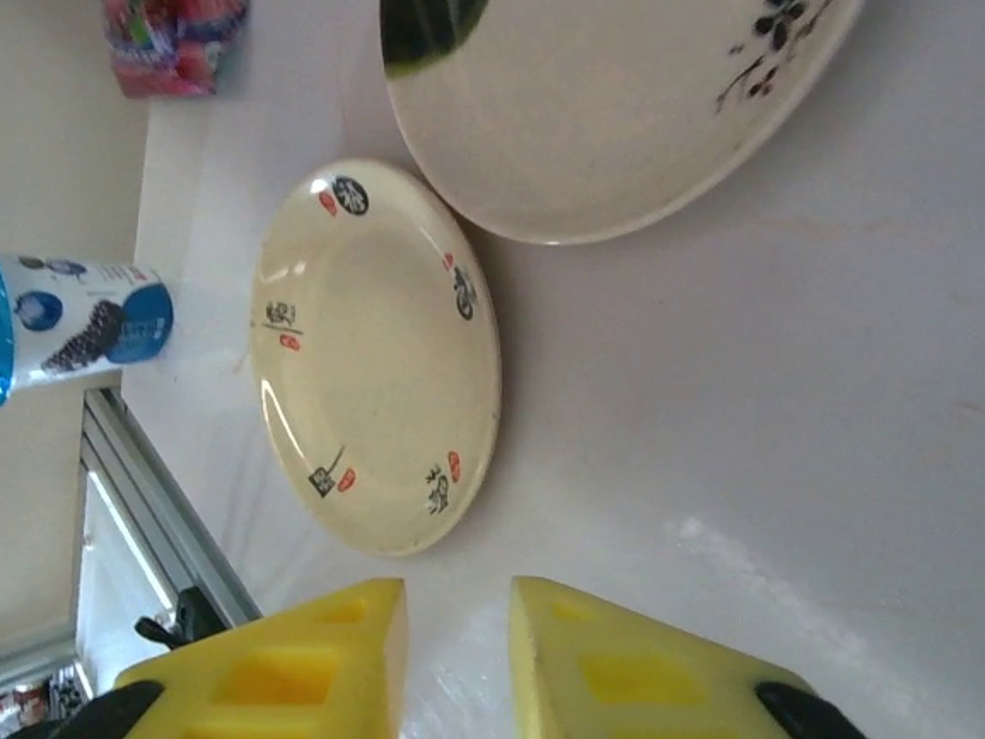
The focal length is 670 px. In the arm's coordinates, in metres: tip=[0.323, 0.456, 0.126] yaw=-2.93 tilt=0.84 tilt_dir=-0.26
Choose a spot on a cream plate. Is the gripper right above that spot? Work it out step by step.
Cream plate: at (374, 331)
Spot straight below the gripper: (754, 468)
Offset right in the picture ≈ -0.146 m
Offset up in the picture ≈ 0.027 m
Picture right, in the arm's axes = (cos(yaw), sin(yaw)) = (cos(-2.93), sin(-2.93)) = (-0.978, -0.210)
Picture up, in the arm's axes = (-sin(yaw), cos(yaw)) = (0.210, -0.978)
Move = offset right * picture right + offset up * picture up = -0.146 * (-0.978, -0.210) + 0.027 * (0.210, -0.978) = (0.148, 0.004) m
Target = tip + move = (0.323, 0.456) + (0.148, 0.004) = (0.471, 0.460) m
Length of the move = sqrt(0.148^2 + 0.004^2) = 0.148 m
Lined up (within 0.02 m)? 0.148 >= 0.02, so no
